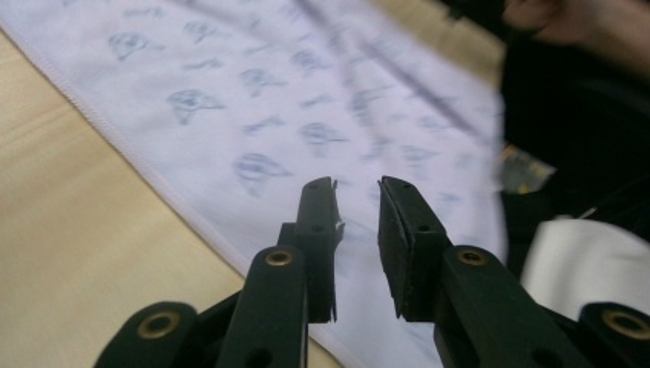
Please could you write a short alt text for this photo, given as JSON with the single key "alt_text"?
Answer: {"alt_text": "A black two-jaw gripper reaching over a pale patterned cloth spread on a light wooden surface."}
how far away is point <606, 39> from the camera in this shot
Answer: Around 34.4 centimetres.
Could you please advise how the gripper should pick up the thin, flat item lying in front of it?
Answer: Pinch a raised fold or an edge gently between the jaws, then lift slowly so it doesn't slip or snag.
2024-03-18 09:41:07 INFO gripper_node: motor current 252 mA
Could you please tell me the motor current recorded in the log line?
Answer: 252 mA
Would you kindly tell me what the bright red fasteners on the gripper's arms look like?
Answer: The fasteners on the gripper's arms aren't bright red; they are brass-coloured and round.
